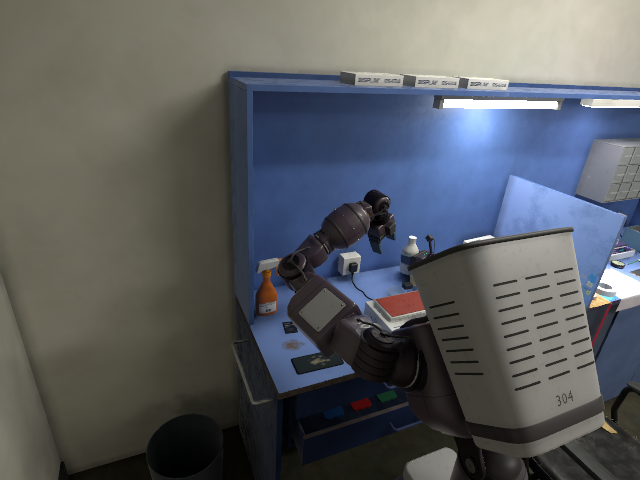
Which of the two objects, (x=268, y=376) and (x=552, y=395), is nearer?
(x=552, y=395)

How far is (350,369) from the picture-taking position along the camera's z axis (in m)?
1.309

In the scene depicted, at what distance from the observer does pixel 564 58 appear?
6.085 ft

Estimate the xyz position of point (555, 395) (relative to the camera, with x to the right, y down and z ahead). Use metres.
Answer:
(0.457, 0.301, 0.789)

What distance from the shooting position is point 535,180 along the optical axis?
209.6 centimetres

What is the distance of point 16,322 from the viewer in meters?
1.378

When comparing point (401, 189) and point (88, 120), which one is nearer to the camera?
point (88, 120)

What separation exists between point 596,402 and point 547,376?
0.139 m

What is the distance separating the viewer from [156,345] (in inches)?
64.30

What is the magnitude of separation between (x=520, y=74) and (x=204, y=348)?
1821 mm

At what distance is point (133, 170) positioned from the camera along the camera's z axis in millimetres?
1324

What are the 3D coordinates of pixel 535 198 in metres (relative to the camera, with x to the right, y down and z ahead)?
(1.000, -0.193, 1.887)

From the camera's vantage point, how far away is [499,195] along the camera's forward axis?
2.035 meters

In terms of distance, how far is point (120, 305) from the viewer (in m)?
1.501

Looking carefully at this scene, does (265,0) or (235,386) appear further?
(235,386)

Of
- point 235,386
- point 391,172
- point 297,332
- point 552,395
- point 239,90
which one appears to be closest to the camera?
point 552,395

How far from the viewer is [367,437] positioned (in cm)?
135.8

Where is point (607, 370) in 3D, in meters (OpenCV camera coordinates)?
(1.500, 0.681, 2.122)

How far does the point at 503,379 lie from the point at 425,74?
48.93 inches

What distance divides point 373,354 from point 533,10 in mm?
1611

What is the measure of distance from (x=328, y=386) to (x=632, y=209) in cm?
243.7

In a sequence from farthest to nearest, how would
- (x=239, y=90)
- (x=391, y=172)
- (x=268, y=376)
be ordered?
(x=391, y=172), (x=268, y=376), (x=239, y=90)

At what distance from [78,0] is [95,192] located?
0.540 m
